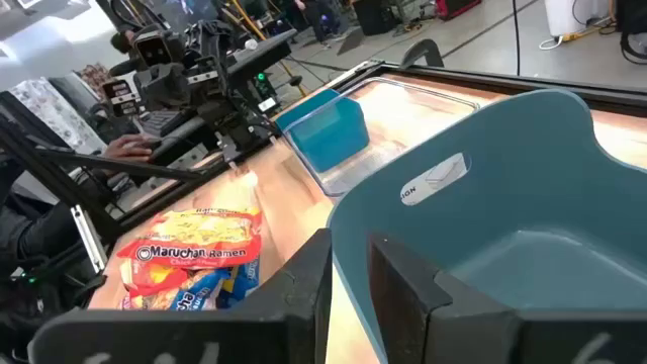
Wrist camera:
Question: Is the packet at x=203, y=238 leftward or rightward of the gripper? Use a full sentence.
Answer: For alignment with the packet at x=203, y=238, the direction of travel is left.

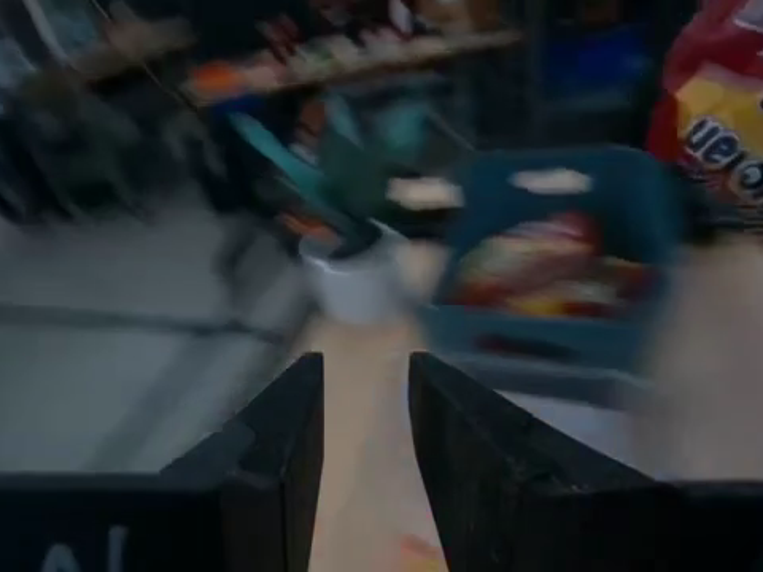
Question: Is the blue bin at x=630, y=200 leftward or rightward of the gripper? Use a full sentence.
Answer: For alignment with the blue bin at x=630, y=200, the direction of travel is right.

